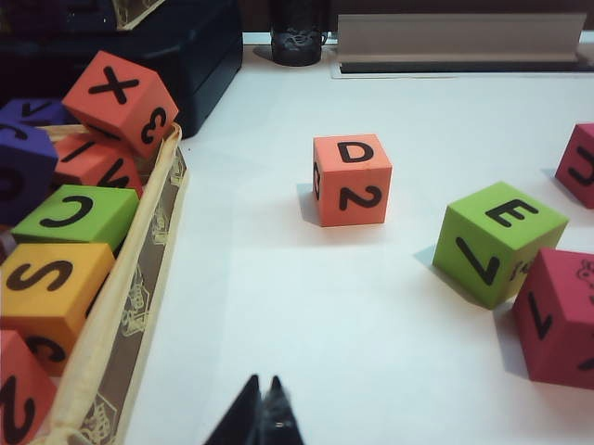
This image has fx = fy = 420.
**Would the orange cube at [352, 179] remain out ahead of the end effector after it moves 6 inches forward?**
Yes.

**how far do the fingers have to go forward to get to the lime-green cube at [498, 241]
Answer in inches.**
5.4 inches.

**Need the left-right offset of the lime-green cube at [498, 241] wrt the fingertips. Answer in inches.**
4.6 inches right.

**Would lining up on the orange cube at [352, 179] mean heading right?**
Yes.

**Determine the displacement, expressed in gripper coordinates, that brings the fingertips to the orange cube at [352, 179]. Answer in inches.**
1.6 inches right, 1.5 inches down and 8.3 inches forward.

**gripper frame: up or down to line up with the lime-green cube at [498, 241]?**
Down.

